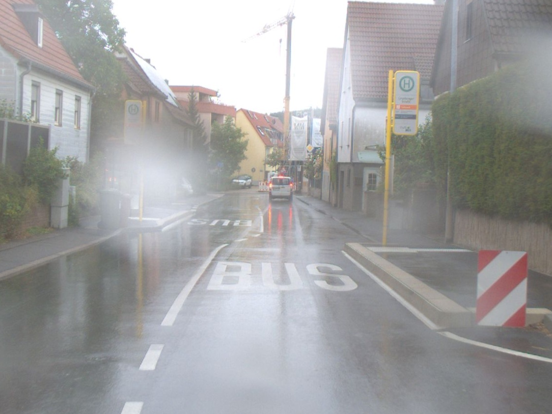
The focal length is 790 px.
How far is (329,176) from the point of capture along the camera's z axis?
183 ft

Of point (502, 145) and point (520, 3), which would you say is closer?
point (502, 145)

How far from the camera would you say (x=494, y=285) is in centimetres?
819

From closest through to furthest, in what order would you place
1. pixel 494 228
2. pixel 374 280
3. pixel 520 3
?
pixel 374 280 < pixel 494 228 < pixel 520 3

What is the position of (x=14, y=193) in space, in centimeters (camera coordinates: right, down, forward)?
(-581, -29, 1748)

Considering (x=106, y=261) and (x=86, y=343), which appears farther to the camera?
(x=106, y=261)

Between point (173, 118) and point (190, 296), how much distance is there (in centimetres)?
5448

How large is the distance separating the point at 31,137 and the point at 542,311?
1487 centimetres

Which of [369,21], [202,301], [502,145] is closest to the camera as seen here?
[202,301]

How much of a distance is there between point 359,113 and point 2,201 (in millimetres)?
24828

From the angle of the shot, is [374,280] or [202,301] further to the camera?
[202,301]

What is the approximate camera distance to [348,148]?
4212cm

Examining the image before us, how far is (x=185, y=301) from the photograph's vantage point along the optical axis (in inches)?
399

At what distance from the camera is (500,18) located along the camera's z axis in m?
23.8

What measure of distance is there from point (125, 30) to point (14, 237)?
22.3 metres

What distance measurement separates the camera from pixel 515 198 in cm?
1349

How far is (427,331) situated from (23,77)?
19439mm

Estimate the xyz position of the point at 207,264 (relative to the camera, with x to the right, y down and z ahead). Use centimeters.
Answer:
(-125, 102, 1464)

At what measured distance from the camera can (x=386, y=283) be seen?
27.6ft

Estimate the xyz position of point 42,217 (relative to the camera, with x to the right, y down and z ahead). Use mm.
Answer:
(-5964, 256, 20122)

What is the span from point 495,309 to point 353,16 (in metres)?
35.7

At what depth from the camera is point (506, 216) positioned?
14.9 metres

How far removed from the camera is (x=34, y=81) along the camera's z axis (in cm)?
2601
